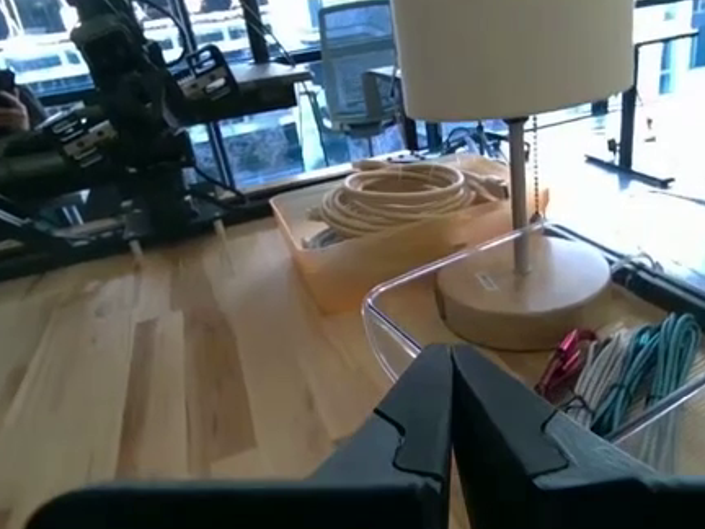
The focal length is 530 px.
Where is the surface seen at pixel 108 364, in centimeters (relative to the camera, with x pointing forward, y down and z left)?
(46.9, 8.6, 20.6)

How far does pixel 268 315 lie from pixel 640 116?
4.216m

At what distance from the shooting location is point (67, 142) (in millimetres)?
537

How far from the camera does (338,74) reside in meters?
3.373

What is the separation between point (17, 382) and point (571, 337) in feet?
1.471

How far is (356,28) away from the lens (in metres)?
3.295

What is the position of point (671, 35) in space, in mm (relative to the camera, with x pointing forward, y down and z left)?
(2612, -1204, -1670)

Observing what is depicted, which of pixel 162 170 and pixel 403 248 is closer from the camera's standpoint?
pixel 403 248

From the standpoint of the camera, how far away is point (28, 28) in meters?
3.302

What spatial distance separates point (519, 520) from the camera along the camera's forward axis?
6.0cm

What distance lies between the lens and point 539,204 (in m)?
0.499

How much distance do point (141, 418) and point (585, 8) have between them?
1.287 ft

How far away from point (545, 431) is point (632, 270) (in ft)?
1.373

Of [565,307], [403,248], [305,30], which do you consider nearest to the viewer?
[565,307]

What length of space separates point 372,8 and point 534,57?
3304mm

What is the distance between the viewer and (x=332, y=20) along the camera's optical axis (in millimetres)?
3281

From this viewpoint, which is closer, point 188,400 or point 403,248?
point 188,400

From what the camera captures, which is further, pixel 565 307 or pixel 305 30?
pixel 305 30

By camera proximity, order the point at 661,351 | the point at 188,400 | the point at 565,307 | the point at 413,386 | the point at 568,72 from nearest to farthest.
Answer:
the point at 413,386, the point at 568,72, the point at 661,351, the point at 565,307, the point at 188,400

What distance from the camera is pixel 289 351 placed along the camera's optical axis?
0.439 metres

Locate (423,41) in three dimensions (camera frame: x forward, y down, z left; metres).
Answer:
(0.322, -0.136, -0.044)

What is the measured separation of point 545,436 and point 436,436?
1.4cm

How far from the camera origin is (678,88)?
446.4cm
